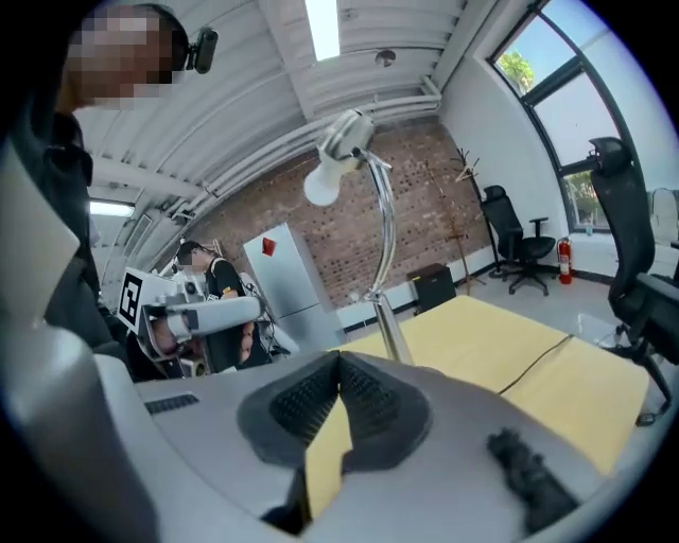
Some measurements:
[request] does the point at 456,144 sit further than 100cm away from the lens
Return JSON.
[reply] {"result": true}
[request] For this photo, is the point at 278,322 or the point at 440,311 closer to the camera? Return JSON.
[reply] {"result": "point at 440,311"}
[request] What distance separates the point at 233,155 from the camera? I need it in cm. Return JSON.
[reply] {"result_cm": 163}
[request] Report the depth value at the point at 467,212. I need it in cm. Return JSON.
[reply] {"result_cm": 187}
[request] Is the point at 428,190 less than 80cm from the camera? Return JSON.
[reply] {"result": false}
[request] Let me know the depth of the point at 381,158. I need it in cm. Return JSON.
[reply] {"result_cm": 183}
